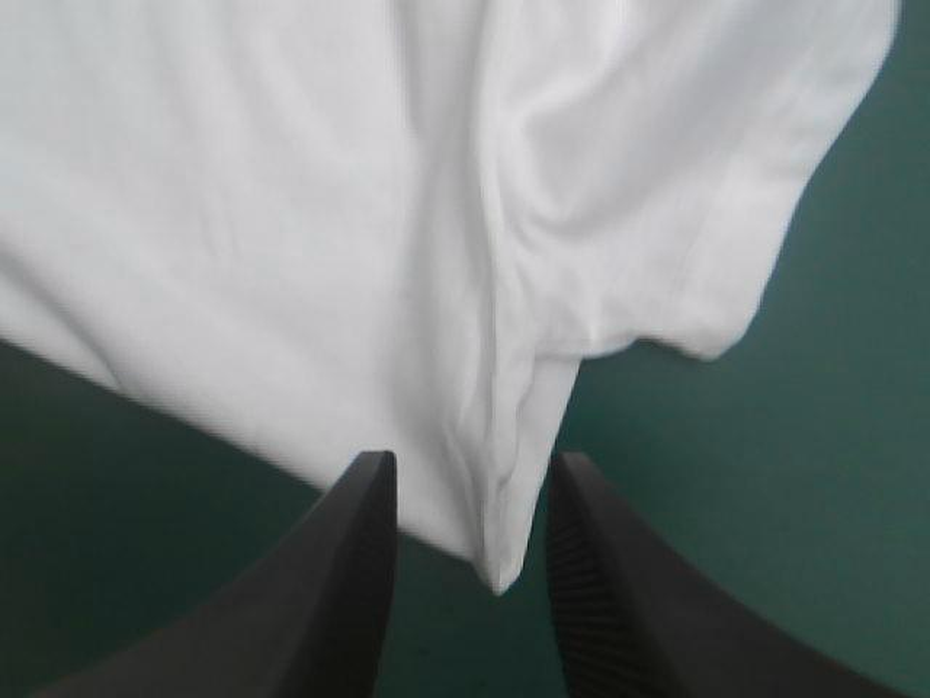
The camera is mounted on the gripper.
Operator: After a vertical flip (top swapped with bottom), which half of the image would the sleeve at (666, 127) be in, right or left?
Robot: Right.
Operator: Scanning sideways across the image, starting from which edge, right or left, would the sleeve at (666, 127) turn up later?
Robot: Left.
